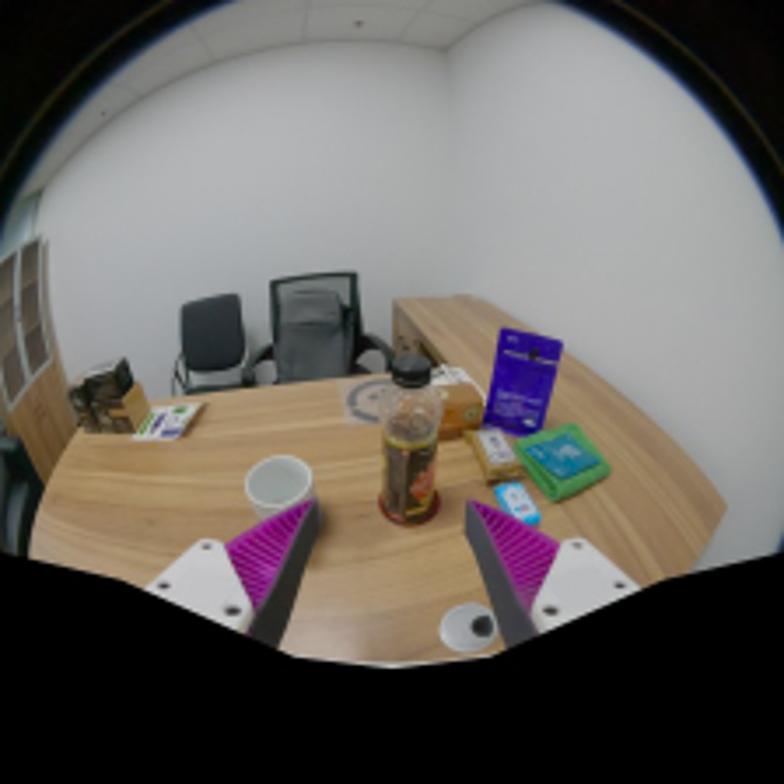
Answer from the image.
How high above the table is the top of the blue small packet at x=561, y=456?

around 36 millimeters

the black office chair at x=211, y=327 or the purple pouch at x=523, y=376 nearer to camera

the purple pouch

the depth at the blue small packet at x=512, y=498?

around 404 millimeters

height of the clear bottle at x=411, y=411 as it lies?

around 231 millimeters

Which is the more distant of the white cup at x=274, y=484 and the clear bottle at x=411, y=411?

the white cup

